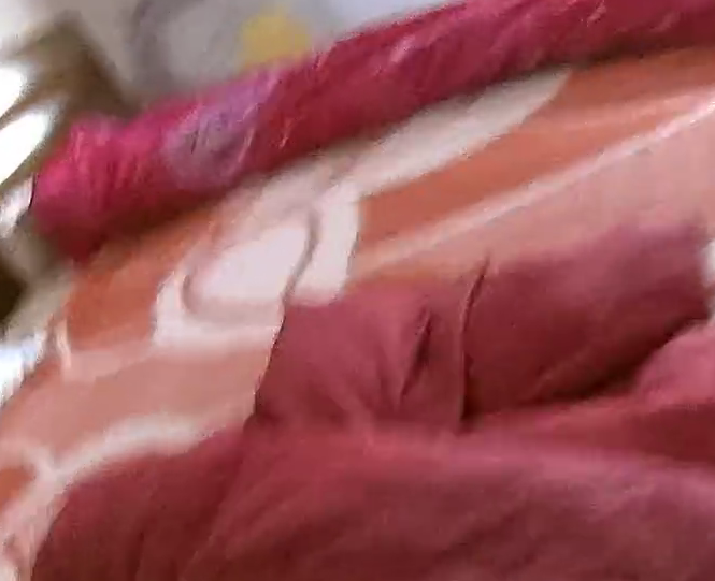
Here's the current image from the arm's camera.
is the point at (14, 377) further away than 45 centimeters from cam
Yes
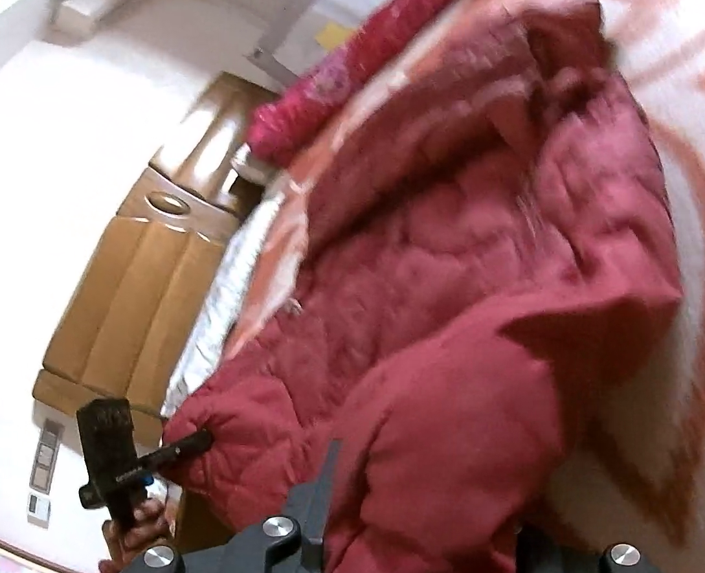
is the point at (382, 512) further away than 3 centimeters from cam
Yes
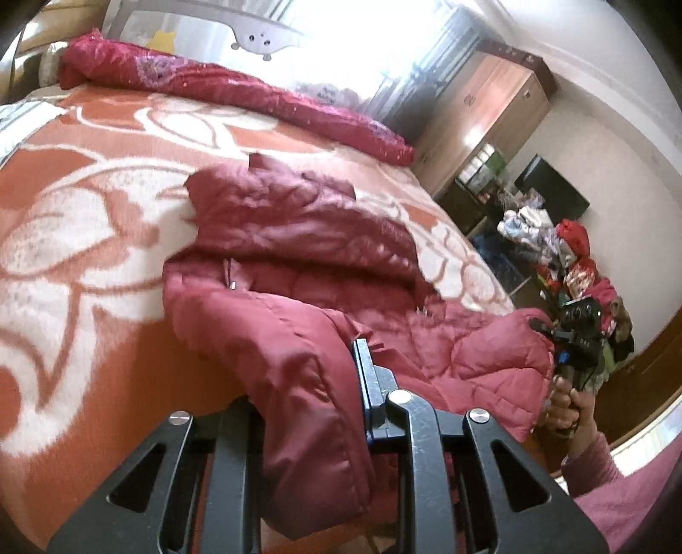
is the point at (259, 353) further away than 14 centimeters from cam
No
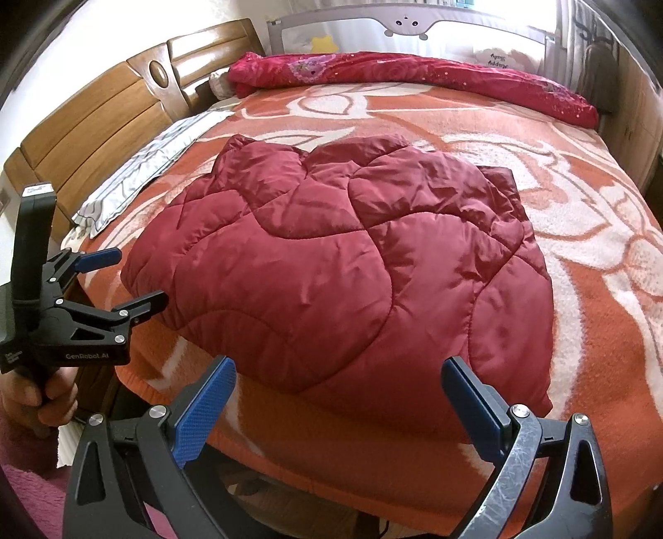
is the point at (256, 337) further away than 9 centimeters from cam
Yes
